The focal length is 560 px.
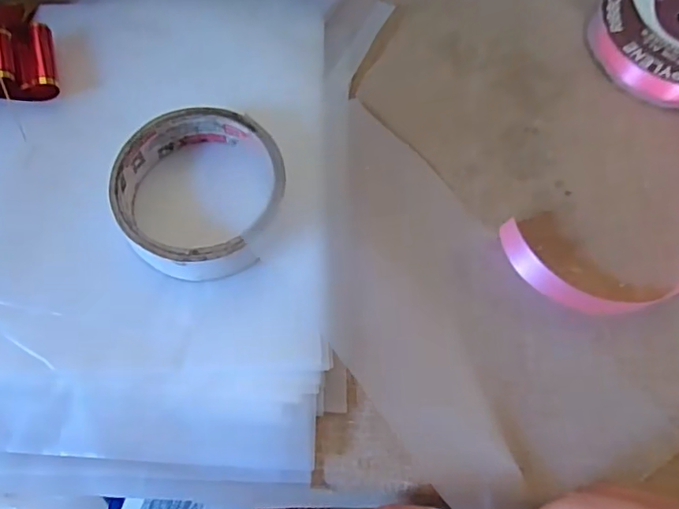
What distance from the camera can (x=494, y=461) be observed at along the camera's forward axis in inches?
10.17

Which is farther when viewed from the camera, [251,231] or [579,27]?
[579,27]

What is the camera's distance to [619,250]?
305 millimetres

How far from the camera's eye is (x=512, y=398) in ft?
0.89

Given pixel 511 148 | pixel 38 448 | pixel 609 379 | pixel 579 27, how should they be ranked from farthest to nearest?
pixel 579 27 → pixel 511 148 → pixel 609 379 → pixel 38 448

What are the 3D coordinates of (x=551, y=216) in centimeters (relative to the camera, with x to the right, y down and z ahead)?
(10.7, -1.9, 31.0)

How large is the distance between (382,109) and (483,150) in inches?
2.32

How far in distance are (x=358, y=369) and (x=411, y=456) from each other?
0.04 m

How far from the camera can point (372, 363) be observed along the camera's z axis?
26.6 centimetres

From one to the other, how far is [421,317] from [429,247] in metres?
0.04

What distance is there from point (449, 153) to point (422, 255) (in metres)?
0.06

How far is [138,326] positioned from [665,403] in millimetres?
243

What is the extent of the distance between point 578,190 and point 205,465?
0.767ft

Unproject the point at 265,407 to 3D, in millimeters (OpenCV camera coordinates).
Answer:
(-34, 69, 249)

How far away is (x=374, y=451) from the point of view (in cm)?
25.4

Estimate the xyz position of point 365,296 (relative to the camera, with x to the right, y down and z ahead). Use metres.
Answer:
(0.011, 0.021, 0.276)

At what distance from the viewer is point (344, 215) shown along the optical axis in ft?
0.95

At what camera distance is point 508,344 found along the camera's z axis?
28.2 centimetres

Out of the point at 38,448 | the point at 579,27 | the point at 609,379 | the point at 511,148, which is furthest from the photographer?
the point at 579,27

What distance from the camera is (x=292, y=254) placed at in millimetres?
269

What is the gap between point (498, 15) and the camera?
357 millimetres

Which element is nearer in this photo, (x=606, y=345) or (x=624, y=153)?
(x=606, y=345)

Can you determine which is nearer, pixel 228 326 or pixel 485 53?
pixel 228 326
